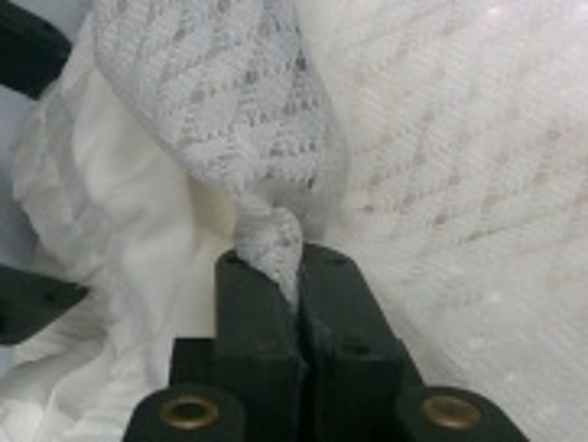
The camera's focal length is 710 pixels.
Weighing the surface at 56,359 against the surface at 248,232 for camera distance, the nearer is the surface at 248,232.
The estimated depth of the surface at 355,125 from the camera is 18.0 centimetres.
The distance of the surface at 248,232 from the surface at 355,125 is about 8.1 centimetres.
